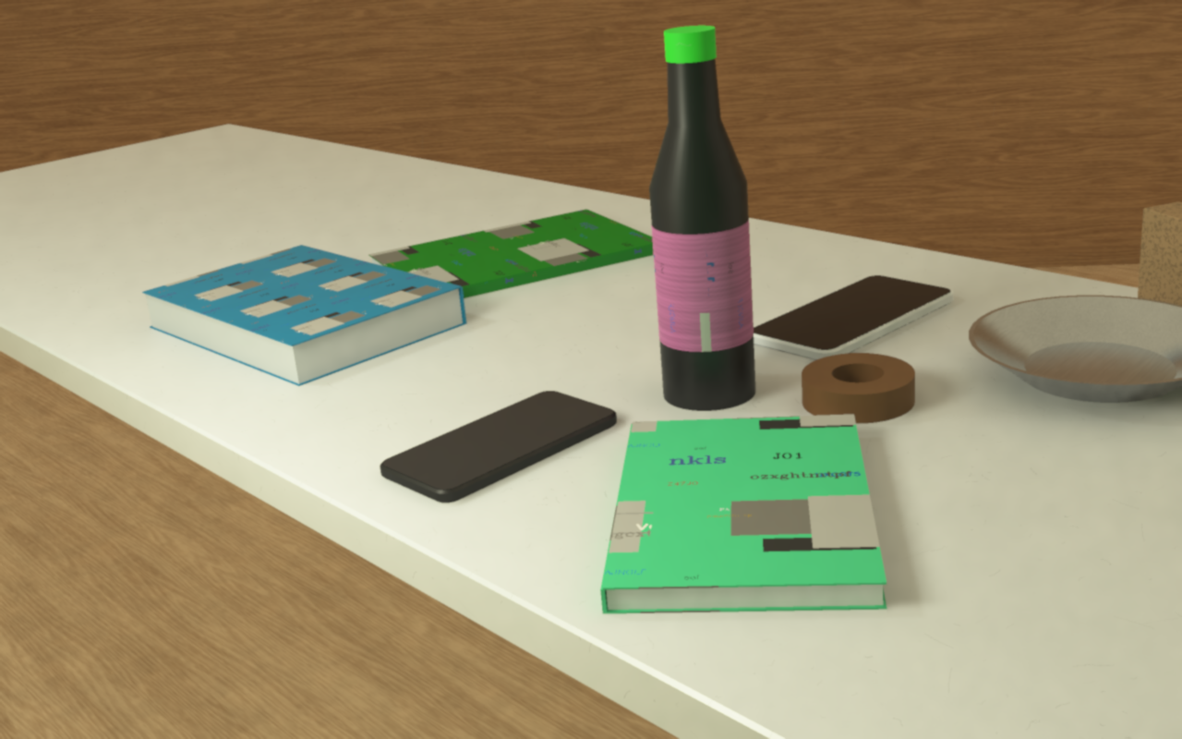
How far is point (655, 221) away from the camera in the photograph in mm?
821

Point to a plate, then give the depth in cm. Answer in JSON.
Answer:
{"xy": [1087, 345], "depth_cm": 88.4}

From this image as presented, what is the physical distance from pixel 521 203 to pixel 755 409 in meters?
0.602

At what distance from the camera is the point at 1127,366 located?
847mm

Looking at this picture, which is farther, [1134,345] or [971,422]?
[1134,345]

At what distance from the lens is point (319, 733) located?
6.306ft

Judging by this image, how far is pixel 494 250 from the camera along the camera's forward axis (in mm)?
1192

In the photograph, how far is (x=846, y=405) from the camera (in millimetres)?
807

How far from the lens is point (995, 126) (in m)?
3.474

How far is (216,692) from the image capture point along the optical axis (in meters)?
2.042

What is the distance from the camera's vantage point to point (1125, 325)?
89.1 cm

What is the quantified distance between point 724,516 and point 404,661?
4.878 feet

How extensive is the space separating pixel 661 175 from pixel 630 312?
0.239 m

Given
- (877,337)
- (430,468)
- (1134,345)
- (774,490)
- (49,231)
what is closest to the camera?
(774,490)

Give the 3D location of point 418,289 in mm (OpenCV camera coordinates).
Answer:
(-132, -61, 1032)

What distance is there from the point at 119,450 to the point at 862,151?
6.540 ft

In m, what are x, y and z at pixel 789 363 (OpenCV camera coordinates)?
(0.134, -0.004, 0.910)

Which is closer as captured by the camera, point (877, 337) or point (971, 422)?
point (971, 422)
